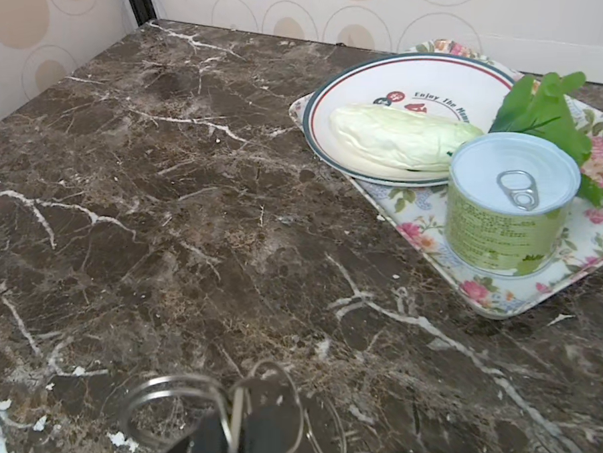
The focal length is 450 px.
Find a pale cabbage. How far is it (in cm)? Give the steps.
Location: (396, 139)
Edges: (398, 167), (409, 111)
Span in the image = √((409 − 398)² + (167 − 111)²) = 57 px
Actual span ≈ 4.5 cm
Depth = focal length × actual span / span in the image = 450 × 4.5 / 57 = 35.5 cm
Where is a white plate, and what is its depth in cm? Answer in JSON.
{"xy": [446, 85], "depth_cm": 46.1}
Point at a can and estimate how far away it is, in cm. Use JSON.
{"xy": [512, 175], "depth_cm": 29.6}
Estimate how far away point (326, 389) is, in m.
0.290
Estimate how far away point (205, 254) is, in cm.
39.4
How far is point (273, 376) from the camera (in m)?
0.303
